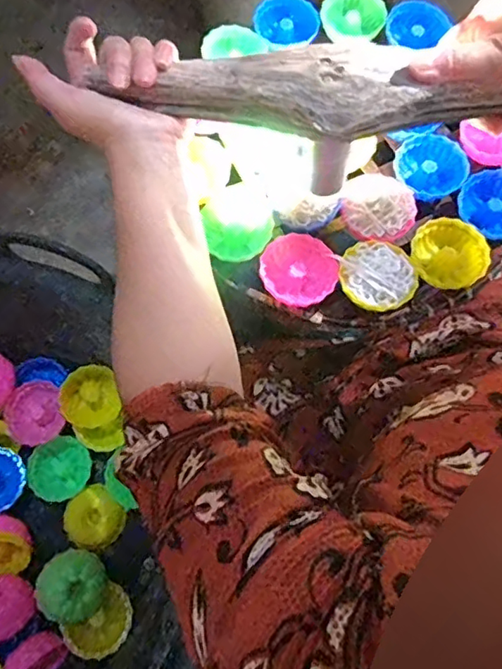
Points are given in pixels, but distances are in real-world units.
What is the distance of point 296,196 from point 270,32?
0.179m

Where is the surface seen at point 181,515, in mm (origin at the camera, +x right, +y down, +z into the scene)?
(-35, 90, 285)

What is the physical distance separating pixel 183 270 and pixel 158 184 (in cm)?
6.2

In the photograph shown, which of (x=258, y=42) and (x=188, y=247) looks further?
(x=258, y=42)

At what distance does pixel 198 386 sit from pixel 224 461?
5.6cm

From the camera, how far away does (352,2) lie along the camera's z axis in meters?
0.545

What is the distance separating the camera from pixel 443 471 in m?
0.289

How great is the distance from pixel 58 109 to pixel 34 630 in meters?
0.449

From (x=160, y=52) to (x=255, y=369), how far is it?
341 millimetres

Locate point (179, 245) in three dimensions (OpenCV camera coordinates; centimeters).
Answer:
(-4.6, -5.8, 35.5)

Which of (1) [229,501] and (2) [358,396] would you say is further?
(2) [358,396]

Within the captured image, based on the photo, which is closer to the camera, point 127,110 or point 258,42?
point 127,110

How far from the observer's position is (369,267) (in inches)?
17.10

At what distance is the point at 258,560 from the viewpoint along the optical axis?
0.239 meters

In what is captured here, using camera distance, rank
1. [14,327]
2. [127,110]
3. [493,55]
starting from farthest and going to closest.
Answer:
[14,327], [127,110], [493,55]

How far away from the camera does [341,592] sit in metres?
0.215

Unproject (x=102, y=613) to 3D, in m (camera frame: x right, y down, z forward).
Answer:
(-0.138, 0.258, 0.534)

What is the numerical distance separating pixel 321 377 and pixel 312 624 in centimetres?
42.1

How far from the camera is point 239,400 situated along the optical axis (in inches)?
13.64

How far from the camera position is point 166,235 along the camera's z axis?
1.167 ft

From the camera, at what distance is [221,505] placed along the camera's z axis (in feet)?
0.882

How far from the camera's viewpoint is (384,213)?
0.453m

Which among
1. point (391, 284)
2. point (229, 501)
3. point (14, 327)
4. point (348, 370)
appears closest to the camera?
point (229, 501)
